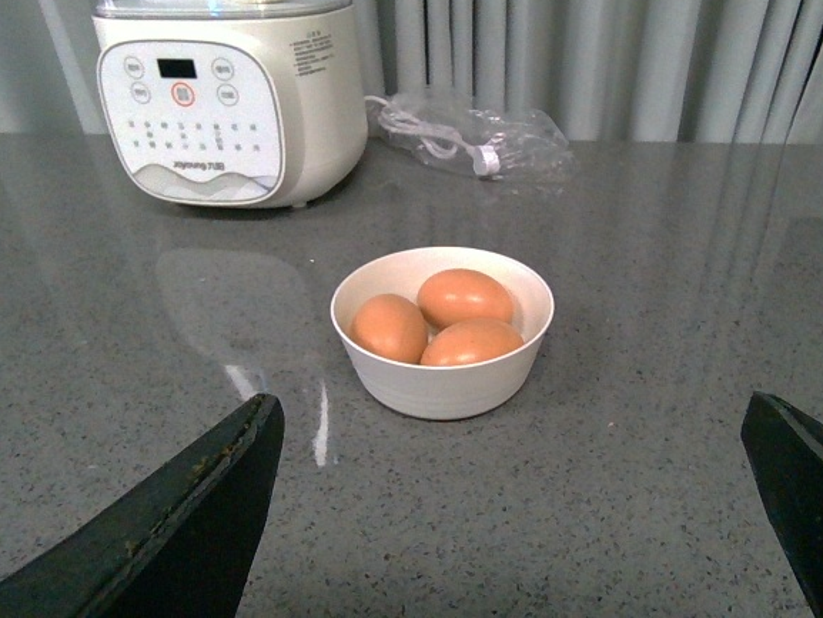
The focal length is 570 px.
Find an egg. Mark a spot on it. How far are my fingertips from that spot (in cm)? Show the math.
Where the fingertips would meet: pixel (500, 410), depth ≈ 10.0 cm
Egg: pixel (472, 340), depth ≈ 28.0 cm
Forward = object depth − fingertip depth = 28.0 − 10.0 = 18.0 cm
Right of the fingertips ≈ 0.0 cm
Down from the fingertips ≈ 0.6 cm
Distance = √(forward² + right² + down²) = √(18.0² + 0.0² + 0.6²) = 18.0 cm
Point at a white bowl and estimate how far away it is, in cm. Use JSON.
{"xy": [450, 393], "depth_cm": 27.2}
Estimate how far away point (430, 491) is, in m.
0.256
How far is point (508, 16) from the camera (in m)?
0.662
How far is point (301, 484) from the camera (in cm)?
25.9
